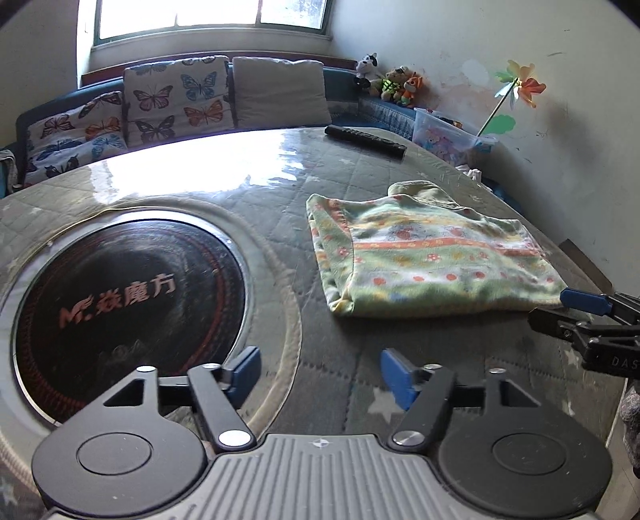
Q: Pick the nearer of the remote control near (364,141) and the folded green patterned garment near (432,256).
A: the folded green patterned garment
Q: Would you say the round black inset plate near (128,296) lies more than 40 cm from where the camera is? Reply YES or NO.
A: NO
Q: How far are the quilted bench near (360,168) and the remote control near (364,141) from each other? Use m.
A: about 0.131 m
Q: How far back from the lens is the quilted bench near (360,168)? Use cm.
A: about 44.3 cm
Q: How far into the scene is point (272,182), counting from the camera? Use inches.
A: about 14.5 in
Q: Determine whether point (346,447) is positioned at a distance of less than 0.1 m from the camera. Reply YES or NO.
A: YES
